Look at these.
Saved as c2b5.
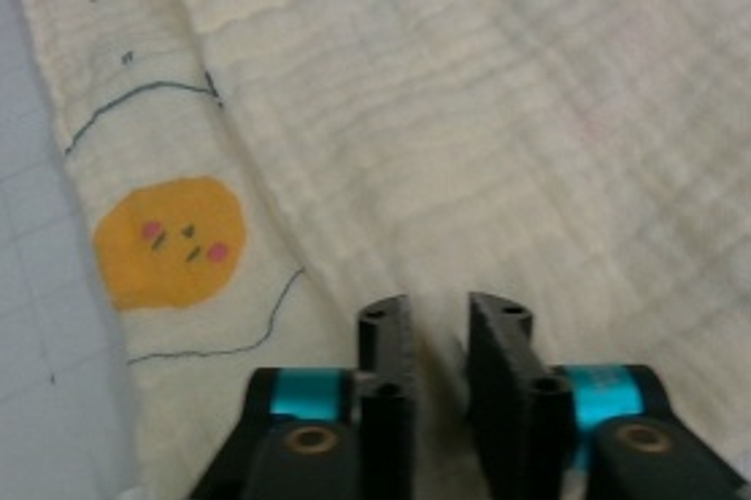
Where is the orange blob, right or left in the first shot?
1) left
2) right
1)
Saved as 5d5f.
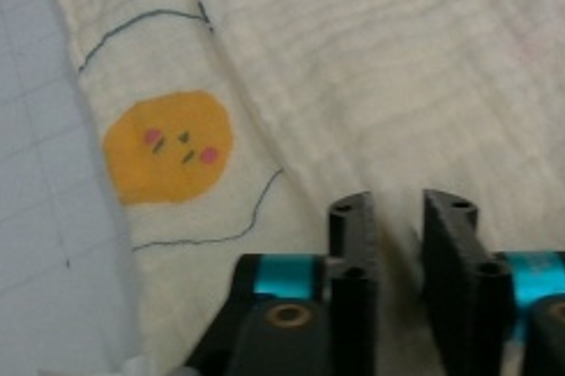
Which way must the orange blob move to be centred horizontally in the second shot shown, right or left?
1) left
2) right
2)
